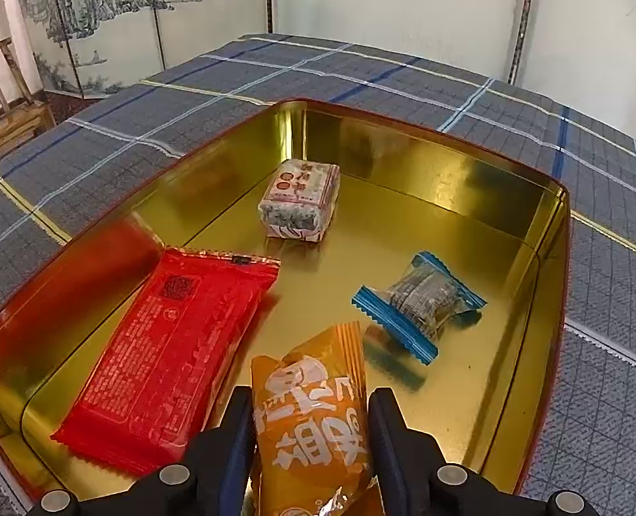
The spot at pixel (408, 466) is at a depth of 7.8 cm.
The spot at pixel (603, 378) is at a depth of 15.5 cm.
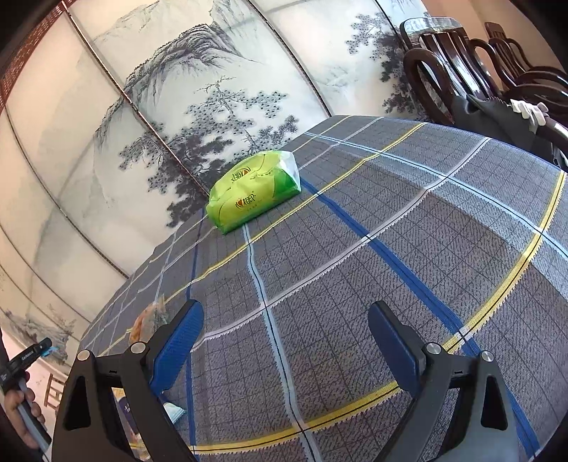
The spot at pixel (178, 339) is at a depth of 7.8 cm.
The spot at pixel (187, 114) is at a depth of 51.5 cm.
